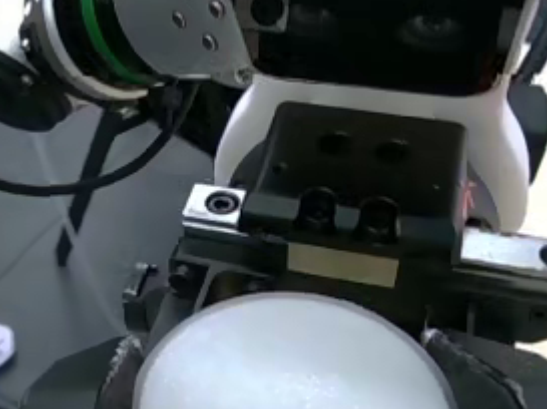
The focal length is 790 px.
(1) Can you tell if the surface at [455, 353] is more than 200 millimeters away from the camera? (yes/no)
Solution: no
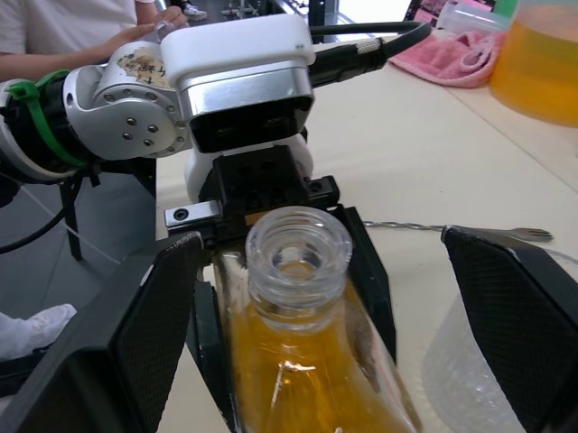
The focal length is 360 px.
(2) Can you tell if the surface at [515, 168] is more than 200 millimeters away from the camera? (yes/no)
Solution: yes
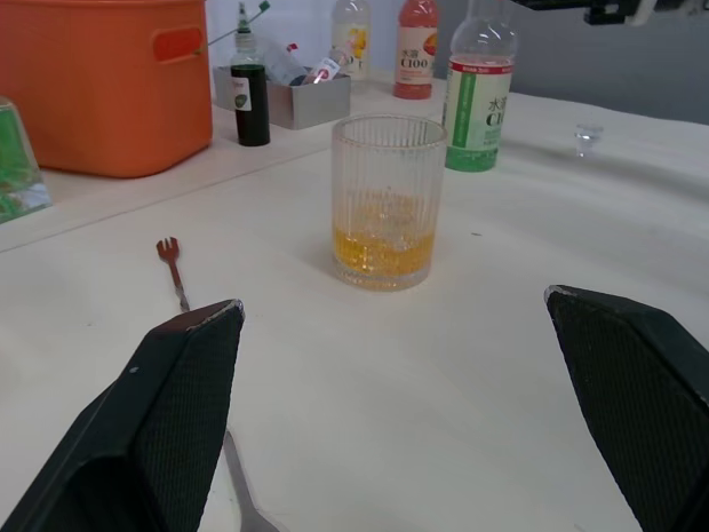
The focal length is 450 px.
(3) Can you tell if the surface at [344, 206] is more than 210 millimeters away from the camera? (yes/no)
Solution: yes
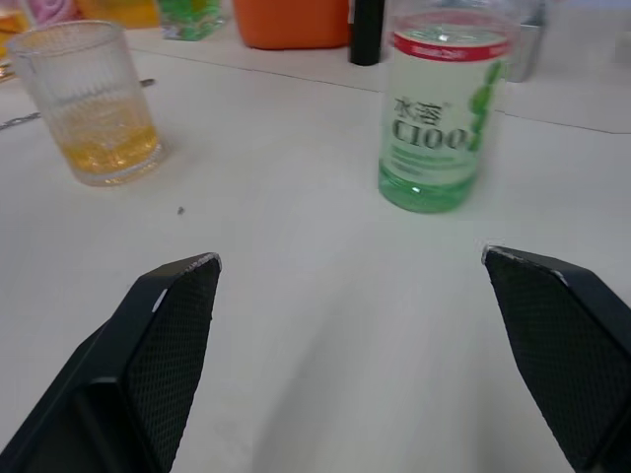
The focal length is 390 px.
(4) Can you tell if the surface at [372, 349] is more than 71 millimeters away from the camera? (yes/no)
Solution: yes
